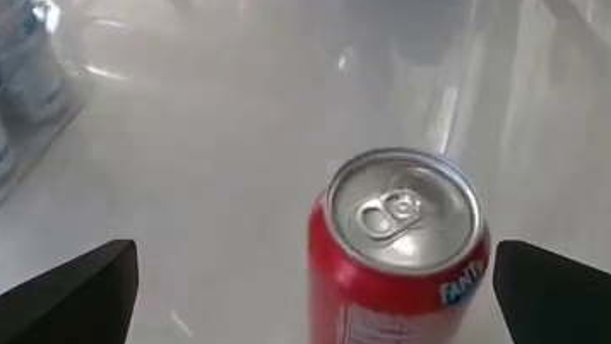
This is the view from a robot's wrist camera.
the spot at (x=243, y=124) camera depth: 40 centimetres
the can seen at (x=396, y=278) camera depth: 19 centimetres
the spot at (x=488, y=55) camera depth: 45 centimetres
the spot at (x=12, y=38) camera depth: 33 centimetres
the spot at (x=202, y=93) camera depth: 42 centimetres
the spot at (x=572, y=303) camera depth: 9 centimetres
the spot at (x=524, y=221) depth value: 35 centimetres
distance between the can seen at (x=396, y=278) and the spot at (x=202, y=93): 27 centimetres
